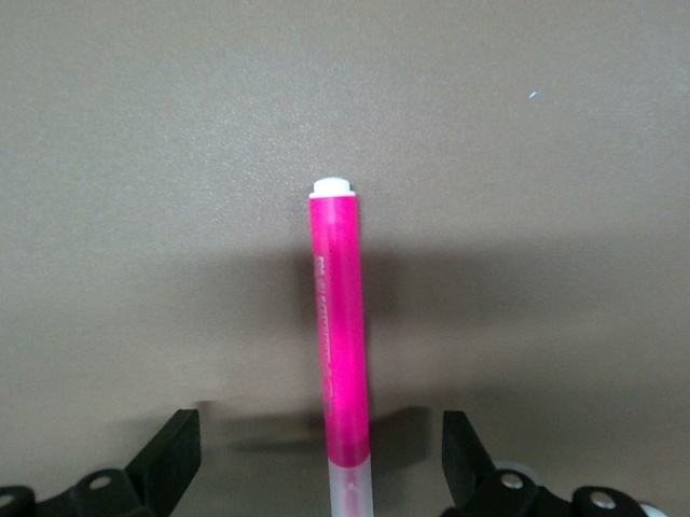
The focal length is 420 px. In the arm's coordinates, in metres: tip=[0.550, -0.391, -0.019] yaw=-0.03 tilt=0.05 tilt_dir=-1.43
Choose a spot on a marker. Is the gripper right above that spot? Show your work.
Marker: at (343, 335)
Spot straight below the gripper: (322, 421)
Offset right in the picture ≈ 0.010 m
Offset up in the picture ≈ 0.042 m
Picture right, in the arm's axes = (cos(yaw), sin(yaw)) = (cos(-0.03), sin(-0.03)) = (1.000, -0.030)
Picture up, in the arm's axes = (-sin(yaw), cos(yaw)) = (0.030, 1.000)
Move = offset right × picture right + offset up × picture up = 0.010 × (1.000, -0.030) + 0.042 × (0.030, 1.000) = (0.011, 0.042) m
New position = tip + move = (0.550, -0.391) + (0.011, 0.042) = (0.561, -0.349) m
Distance to move = √(0.011² + 0.042²) = 0.043 m
Lined up (within 0.02 m)? 0.043 ≥ 0.02, so no
